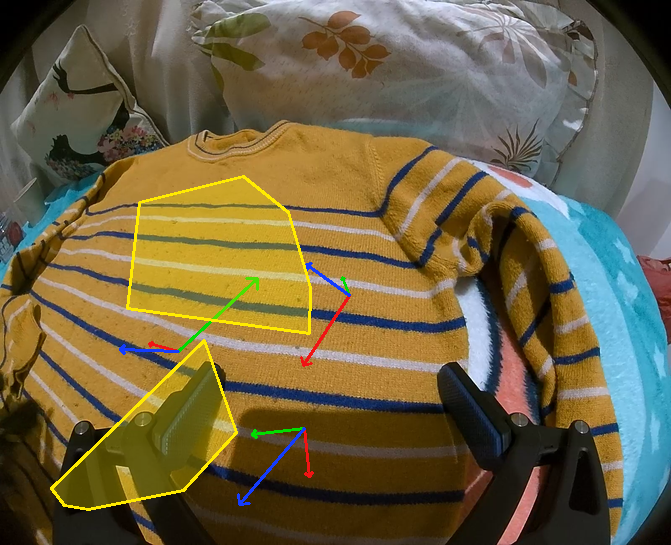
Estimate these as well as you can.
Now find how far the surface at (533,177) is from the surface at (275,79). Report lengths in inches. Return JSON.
{"result_in": 14.7}
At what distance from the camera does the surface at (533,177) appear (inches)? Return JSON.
{"result_in": 10.7}
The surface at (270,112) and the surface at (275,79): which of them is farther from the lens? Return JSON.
{"result": "surface at (270,112)"}
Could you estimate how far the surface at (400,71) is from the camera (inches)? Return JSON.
{"result_in": 7.5}
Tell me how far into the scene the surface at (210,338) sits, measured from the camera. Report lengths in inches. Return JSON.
{"result_in": 4.8}
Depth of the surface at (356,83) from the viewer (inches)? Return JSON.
{"result_in": 8.3}
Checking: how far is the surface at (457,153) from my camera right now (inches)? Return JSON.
{"result_in": 10.7}
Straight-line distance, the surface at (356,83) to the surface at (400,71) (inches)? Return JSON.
{"result_in": 2.0}
